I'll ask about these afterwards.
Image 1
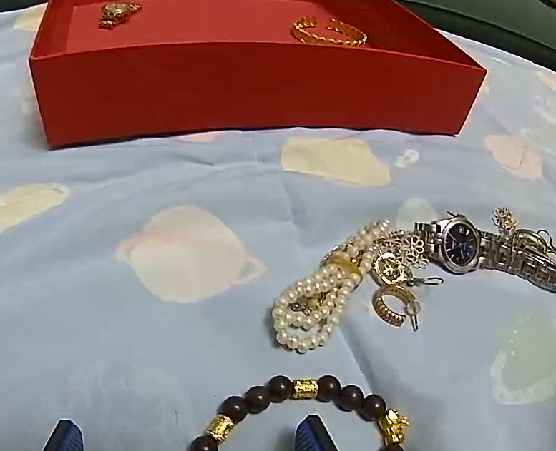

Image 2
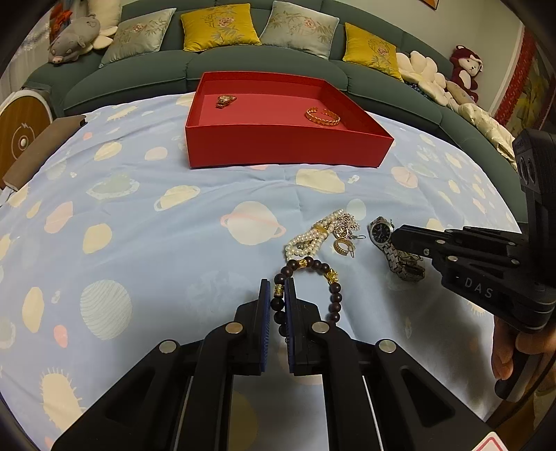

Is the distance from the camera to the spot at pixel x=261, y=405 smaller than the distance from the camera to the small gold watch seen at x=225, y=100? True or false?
True.

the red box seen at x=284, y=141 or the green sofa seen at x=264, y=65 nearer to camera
The closer one is the red box.

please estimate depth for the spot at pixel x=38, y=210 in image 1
Somewhere near 6.4 inches.

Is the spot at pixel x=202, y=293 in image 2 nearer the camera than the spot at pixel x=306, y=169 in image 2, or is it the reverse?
It looks like the spot at pixel x=202, y=293 in image 2 is nearer.

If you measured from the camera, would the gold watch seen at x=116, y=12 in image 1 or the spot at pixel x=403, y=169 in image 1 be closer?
The spot at pixel x=403, y=169 in image 1, it seems.

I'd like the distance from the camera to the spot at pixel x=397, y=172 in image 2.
Looks like 10.6 inches.

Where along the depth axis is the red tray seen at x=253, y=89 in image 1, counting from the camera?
Approximately 8.0 inches.

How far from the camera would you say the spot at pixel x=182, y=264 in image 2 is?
I'd say 5.7 inches.

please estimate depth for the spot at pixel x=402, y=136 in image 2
14.4 inches.

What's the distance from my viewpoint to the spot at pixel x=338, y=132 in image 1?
I'd estimate 9.2 inches.

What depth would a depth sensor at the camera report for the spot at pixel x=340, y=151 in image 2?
Its depth is about 8.9 inches.

